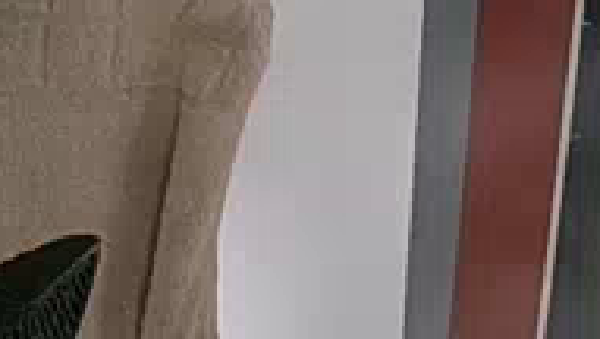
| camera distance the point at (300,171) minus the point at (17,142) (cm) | 14.7 |
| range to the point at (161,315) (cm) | 33.9 |
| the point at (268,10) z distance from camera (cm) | 33.2 |
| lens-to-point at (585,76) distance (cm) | 294.6 |
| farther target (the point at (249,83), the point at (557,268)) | point at (557,268) |
